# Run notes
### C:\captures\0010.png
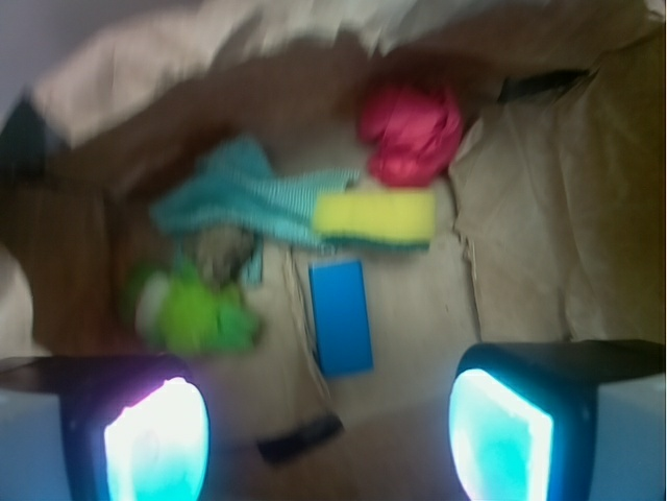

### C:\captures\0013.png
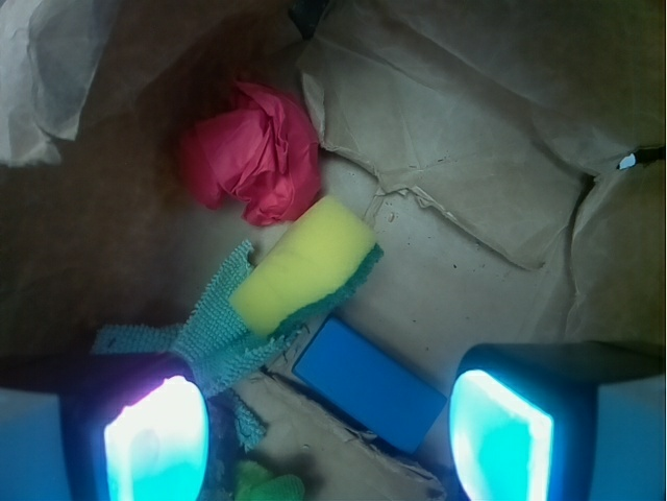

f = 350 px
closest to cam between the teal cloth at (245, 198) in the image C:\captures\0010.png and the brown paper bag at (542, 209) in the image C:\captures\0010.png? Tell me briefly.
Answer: The teal cloth is in front.
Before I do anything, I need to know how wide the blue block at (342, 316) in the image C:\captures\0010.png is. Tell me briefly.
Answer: 0.029 meters wide.
